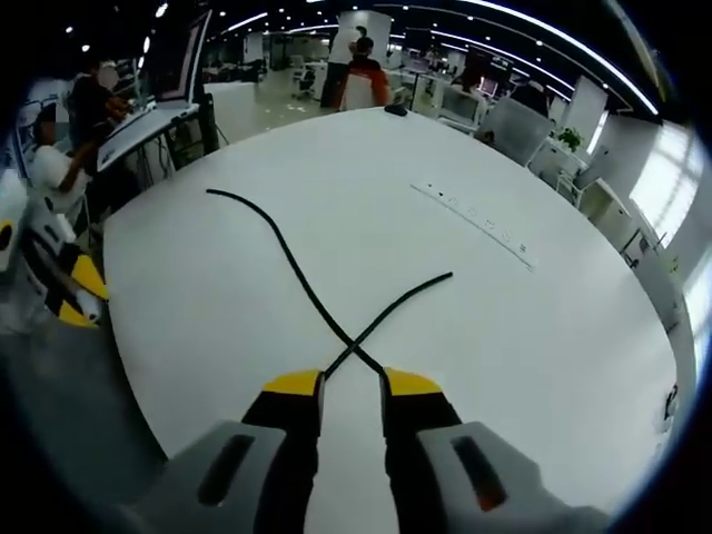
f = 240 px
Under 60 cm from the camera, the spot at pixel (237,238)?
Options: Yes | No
Yes
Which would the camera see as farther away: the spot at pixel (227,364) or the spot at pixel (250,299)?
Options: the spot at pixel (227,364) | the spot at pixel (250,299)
the spot at pixel (250,299)
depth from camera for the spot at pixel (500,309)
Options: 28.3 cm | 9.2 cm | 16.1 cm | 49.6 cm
28.3 cm
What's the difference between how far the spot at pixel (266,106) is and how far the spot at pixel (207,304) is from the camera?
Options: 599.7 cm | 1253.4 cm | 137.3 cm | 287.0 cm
287.0 cm
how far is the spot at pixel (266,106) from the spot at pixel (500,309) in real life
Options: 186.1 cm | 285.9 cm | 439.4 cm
439.4 cm
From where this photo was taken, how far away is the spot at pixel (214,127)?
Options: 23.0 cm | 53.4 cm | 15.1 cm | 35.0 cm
53.4 cm
